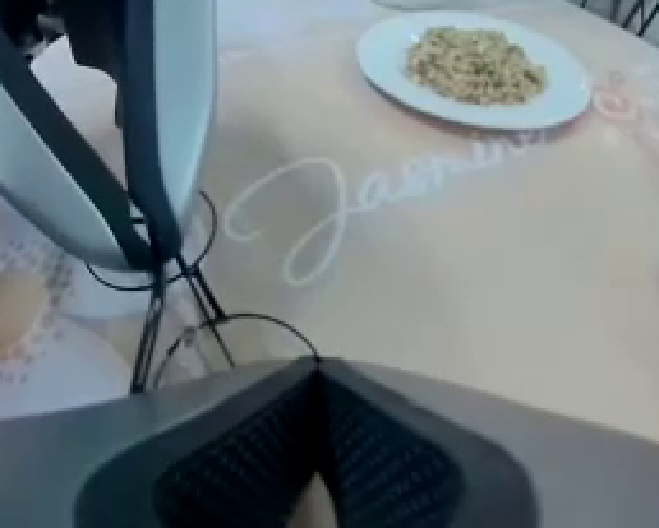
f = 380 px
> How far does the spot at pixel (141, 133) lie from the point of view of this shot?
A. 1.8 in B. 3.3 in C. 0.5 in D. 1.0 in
B
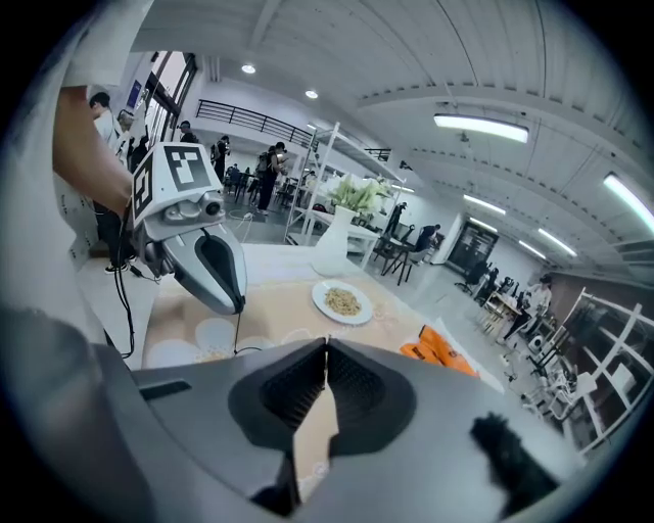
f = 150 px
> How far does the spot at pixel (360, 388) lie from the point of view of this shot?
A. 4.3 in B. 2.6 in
B
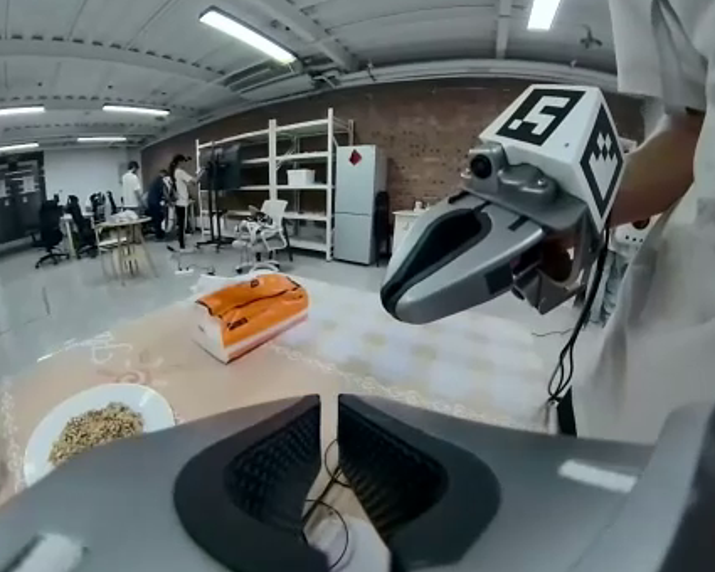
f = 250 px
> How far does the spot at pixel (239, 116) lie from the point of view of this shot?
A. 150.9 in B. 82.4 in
A
